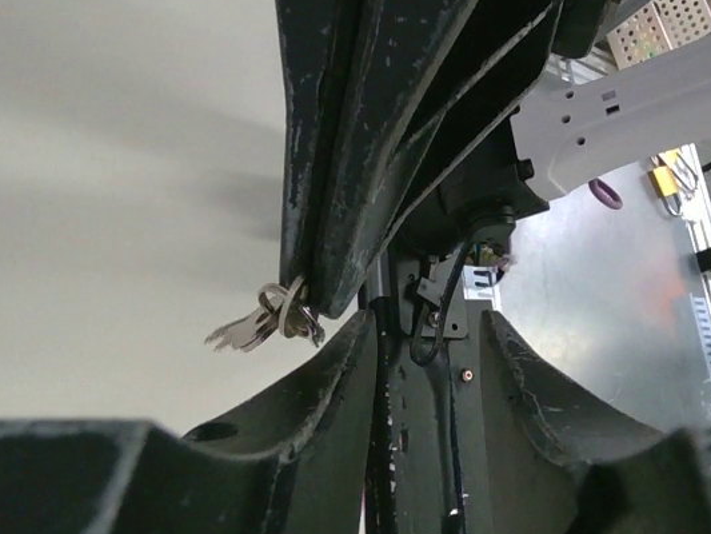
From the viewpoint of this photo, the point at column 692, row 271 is 71.1 centimetres away.
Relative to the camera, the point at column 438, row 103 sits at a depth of 11.0 centimetres.
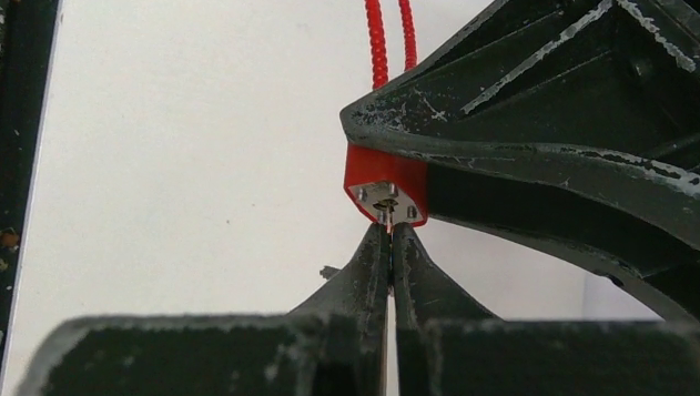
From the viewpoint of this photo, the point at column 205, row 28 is 33.4 centimetres away.
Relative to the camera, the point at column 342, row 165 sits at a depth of 41.2 centimetres.
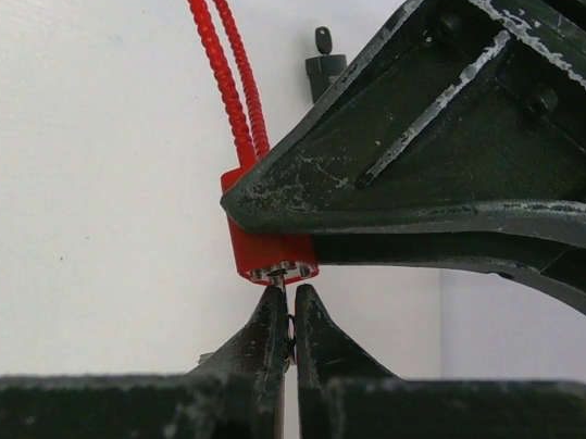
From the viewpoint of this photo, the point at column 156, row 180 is 36.5 centimetres away.
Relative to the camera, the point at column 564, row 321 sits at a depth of 65.0 centimetres.
